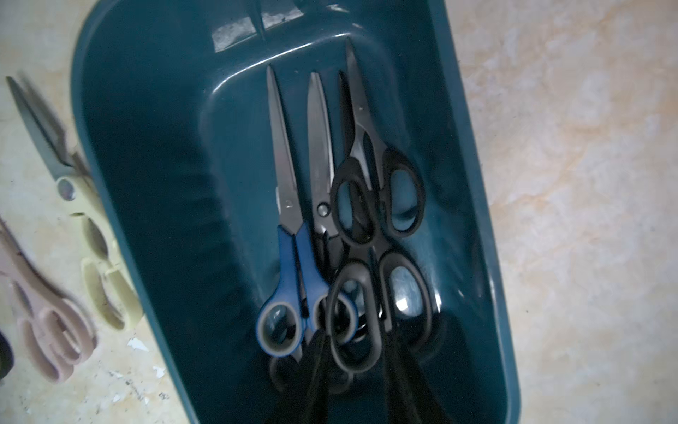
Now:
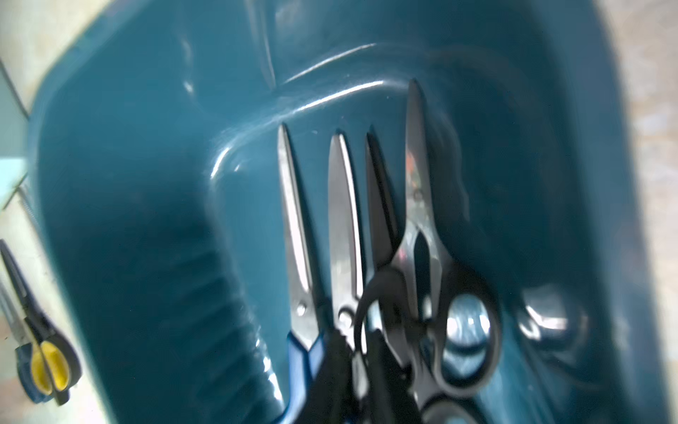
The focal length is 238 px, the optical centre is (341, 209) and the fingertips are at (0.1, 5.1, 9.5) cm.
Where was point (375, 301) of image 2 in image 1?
[344, 183]
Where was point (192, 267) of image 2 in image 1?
[191, 180]
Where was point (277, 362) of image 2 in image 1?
[261, 271]
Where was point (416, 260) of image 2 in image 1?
[365, 149]
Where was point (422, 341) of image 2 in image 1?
[377, 205]
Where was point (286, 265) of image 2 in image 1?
[276, 175]
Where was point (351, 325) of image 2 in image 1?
[327, 214]
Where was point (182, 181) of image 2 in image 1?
[183, 110]
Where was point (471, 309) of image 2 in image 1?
[403, 183]
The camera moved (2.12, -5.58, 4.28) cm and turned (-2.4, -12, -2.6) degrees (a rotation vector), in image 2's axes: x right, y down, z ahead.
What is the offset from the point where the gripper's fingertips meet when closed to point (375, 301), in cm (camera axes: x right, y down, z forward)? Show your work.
Same point in image 1: (344, 183)
Lens distortion: small
Without the rotation = (344, 183) rotated by (2.4, 12, 2.6) degrees = (396, 173)
Disparity in y = 173 - 301 = -128 px
Pixels from centre = 173 - 209 = -36 px
Depth = (focal length · move down - pixels from centre · move ahead) / disparity = (238 · (-5.58) - (-36) · 4.28) / (-128) = (-1328.04 - (-154.08)) / (-128) = -1173.96 / (-128) = 9.2 cm
Right of the camera ≈ 1.3 cm
Down from the camera ≈ 3.3 cm
Offset = (right, down, depth) - fingertips = (1.3, 3.3, 9.2) - (0.1, 5.1, 9.5) = (1.2, -1.8, -0.3) cm
Would closing now pinch that exact spot? maybe
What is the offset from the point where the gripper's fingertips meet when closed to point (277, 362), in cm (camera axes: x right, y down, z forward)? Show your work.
Same point in image 1: (261, 271)
Lens distortion: small
Without the rotation = (261, 271) rotated by (2.4, 12, 2.6) degrees = (312, 255)
Disparity in y = 255 - 362 = -107 px
Pixels from centre = 255 - 209 = 46 px
Depth = (focal length · move down - pixels from centre · move ahead) / disparity = (238 · (-5.58) - 46 · 4.28) / (-107) = (-1328.04 - 196.88) / (-107) = -1524.92 / (-107) = 14.3 cm
Right of the camera ≈ -3.9 cm
Down from the camera ≈ 8.6 cm
Offset = (right, down, depth) - fingertips = (-3.9, 8.6, 14.3) - (0.1, 5.1, 9.5) = (-4.0, 3.5, 4.8) cm
Would closing now pinch that exact spot? no
